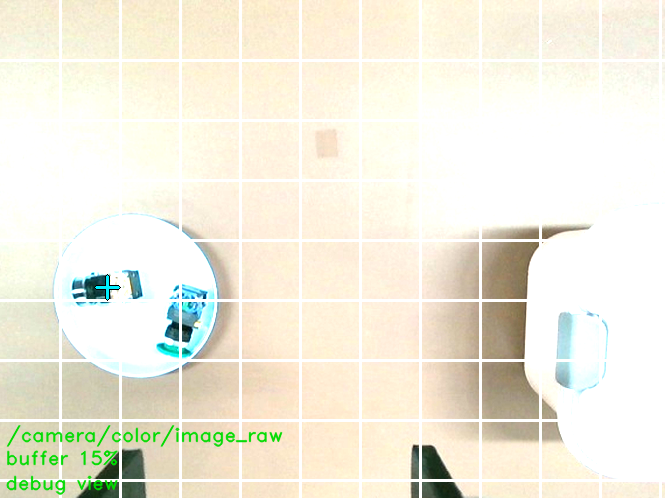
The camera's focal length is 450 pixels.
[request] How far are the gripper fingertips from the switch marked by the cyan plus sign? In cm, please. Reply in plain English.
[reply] About 40.0 centimetres straight-line.
